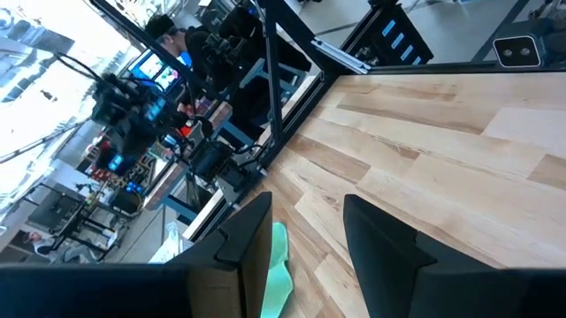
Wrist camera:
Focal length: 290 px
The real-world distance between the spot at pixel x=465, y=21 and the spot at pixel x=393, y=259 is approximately 2.37 m.
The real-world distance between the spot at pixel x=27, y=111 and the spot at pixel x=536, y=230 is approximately 5.78 m.
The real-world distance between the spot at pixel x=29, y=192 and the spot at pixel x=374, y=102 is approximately 5.76 m.
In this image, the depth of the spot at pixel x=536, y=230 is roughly 0.24 m.
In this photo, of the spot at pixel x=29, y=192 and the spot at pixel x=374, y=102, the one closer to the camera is the spot at pixel x=374, y=102.
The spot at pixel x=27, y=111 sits 4.26 m from the camera.
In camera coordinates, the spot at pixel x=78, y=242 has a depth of 4.85 m.
